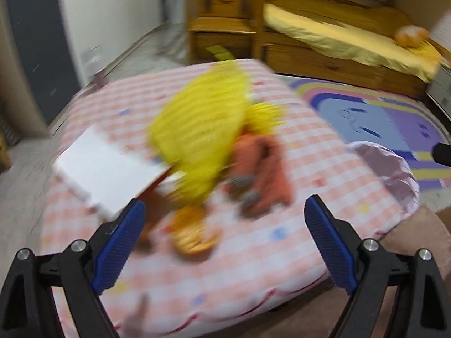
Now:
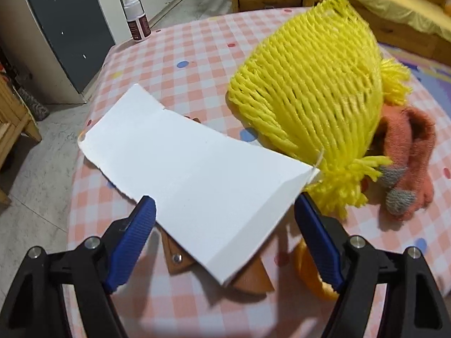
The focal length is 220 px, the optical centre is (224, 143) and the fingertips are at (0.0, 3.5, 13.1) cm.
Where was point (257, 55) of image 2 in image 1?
[168, 108]
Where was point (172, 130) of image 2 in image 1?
[110, 158]
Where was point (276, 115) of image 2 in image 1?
[173, 146]
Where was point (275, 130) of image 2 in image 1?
[170, 155]
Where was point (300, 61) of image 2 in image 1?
[188, 112]
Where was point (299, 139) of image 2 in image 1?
[180, 160]
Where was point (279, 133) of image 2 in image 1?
[172, 157]
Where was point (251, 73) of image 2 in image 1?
[163, 120]
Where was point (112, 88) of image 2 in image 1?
[75, 127]
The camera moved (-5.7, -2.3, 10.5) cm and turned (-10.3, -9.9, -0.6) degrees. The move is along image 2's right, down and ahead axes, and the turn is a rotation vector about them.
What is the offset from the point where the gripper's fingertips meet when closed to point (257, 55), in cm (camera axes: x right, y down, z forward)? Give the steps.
In image 1: (168, 108)
Lens distortion: too large to triangulate
Depth by eye ≈ 19.1 cm
Right of the camera ≈ 3.1 cm
Down from the camera ≈ -8.2 cm
Offset = (right, down, depth) − fingertips = (3.1, -8.2, 19.1) − (0.0, 3.5, 13.1) = (3.1, -11.7, 6.0) cm
Between the fingers? no
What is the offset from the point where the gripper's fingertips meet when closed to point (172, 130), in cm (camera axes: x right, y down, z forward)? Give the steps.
In image 1: (110, 158)
Lens distortion: too large to triangulate
Depth by eye ≈ 18.1 cm
Right of the camera = (x − centre x) × depth / focal length = (172 − 224) × 18.1 / 220 = -4.3 cm
Down from the camera = (y − centre y) × depth / focal length = (130 − 143) × 18.1 / 220 = -1.1 cm
Offset = (right, down, depth) − fingertips = (-4.3, -1.1, 18.1) − (0.0, 3.5, 13.1) = (-4.3, -4.6, 5.0) cm
Between the fingers? no
